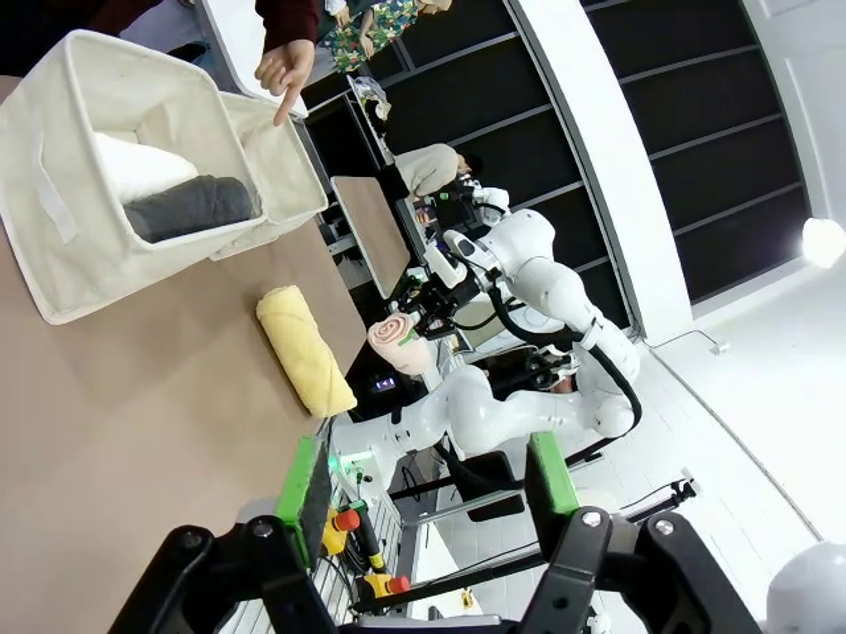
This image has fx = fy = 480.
the dark grey towel located at (204, 204) is the destination; in depth from the camera, the yellow towel located at (309, 363) goes closer
Considering only the image's vertical axis, the way the dark grey towel located at (204, 204) lies from the yellow towel located at (309, 363) is up.
In order to be centred horizontally, the dark grey towel located at (204, 204) would have to be shifted to the right.
